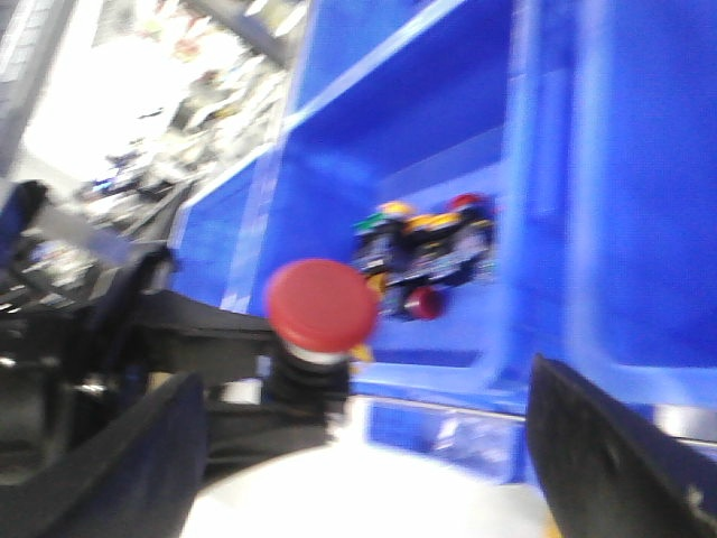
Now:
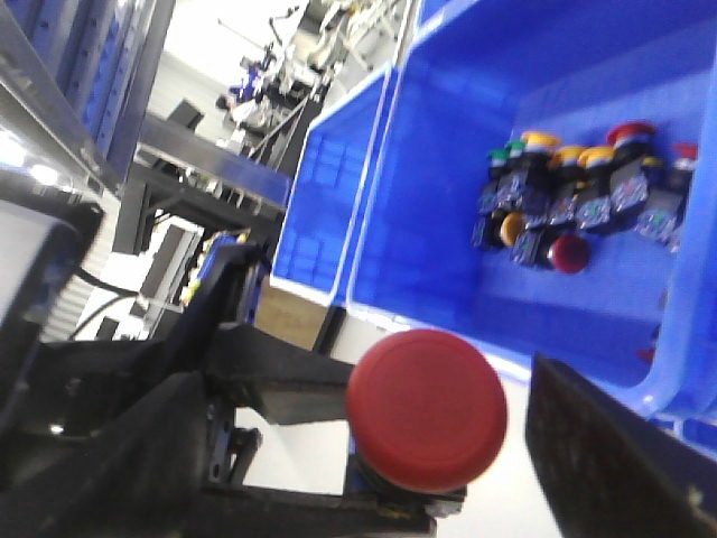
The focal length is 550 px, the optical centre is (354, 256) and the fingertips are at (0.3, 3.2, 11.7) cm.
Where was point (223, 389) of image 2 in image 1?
[146, 344]
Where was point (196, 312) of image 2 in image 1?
[120, 287]
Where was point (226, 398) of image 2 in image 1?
[146, 357]
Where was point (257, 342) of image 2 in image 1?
[177, 303]
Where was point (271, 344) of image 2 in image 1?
[189, 305]
